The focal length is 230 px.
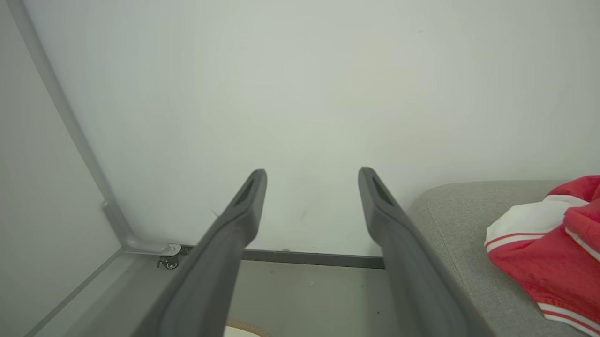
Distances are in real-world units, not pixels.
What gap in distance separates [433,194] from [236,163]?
1.428 feet

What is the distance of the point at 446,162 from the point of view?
0.472 meters

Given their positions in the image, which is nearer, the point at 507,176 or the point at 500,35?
the point at 500,35

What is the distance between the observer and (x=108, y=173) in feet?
2.243

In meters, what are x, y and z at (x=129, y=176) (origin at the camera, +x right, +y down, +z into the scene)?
(-0.498, 0.026, 0.673)

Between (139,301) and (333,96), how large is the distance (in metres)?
0.765

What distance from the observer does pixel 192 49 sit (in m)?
0.464

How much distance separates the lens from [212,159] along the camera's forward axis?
23.11 inches

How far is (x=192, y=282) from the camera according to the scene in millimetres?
61

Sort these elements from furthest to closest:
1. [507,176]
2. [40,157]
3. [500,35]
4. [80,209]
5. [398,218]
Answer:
[80,209]
[40,157]
[507,176]
[500,35]
[398,218]

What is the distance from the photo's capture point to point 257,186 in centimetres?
9.6

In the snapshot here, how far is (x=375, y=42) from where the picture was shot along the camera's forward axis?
1.301 ft

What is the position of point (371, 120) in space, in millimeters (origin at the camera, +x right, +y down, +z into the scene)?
(147, -93, 463)

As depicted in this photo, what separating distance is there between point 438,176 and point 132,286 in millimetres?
908

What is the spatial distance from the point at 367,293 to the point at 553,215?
46.6 cm

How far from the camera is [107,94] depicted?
1.827 feet

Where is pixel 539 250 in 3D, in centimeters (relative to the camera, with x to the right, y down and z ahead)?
(23.1, 7.9, 20.8)

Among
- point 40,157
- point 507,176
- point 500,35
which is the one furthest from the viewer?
point 40,157

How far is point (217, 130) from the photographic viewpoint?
0.545 m

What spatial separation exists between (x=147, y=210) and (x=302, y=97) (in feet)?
2.031

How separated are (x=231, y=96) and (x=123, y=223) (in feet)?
1.911

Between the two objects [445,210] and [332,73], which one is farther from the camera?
[332,73]

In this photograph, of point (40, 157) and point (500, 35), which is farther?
point (40, 157)
